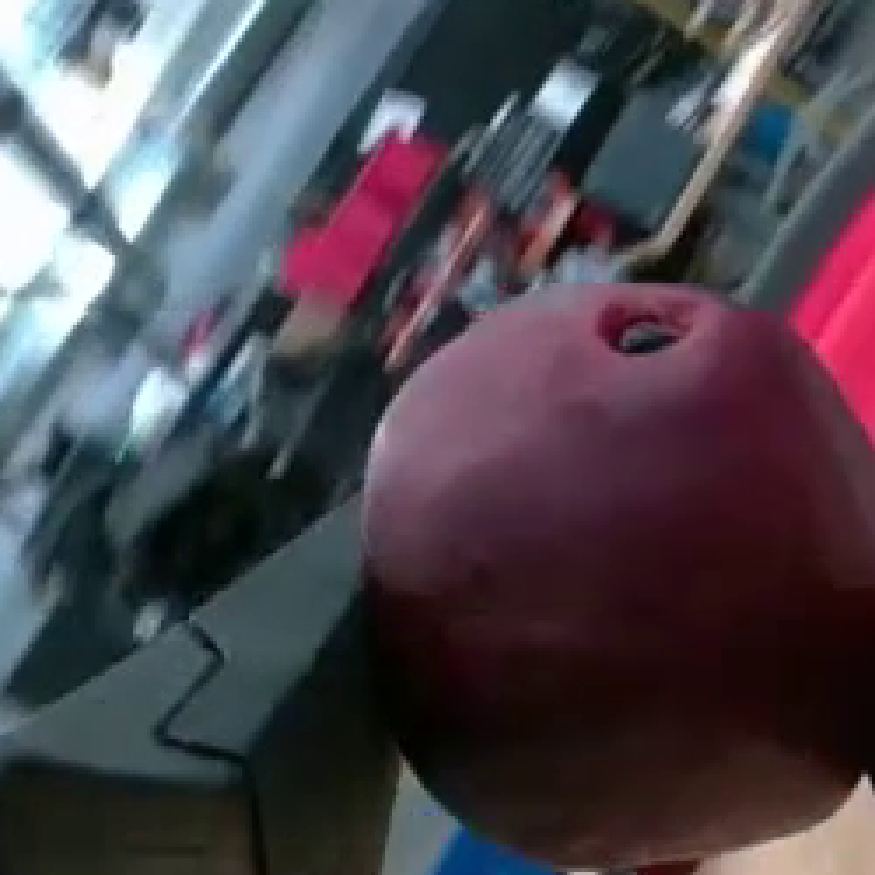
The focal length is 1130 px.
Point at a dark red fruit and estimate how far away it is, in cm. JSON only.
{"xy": [642, 537], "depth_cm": 7.6}
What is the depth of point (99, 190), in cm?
416.4
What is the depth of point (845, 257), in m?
0.369
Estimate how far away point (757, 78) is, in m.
2.363
